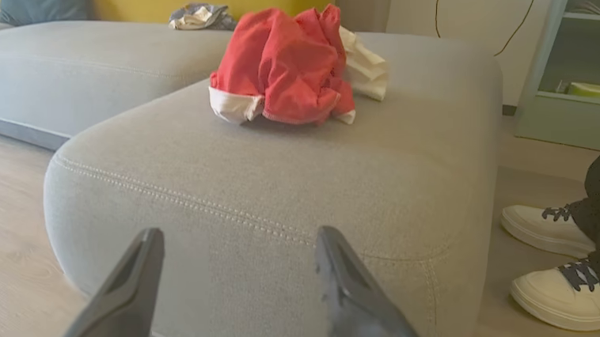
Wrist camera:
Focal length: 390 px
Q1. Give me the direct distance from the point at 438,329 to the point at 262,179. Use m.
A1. 0.219 m

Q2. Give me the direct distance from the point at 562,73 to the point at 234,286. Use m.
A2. 1.554 m

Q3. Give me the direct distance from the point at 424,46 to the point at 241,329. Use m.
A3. 0.837 m

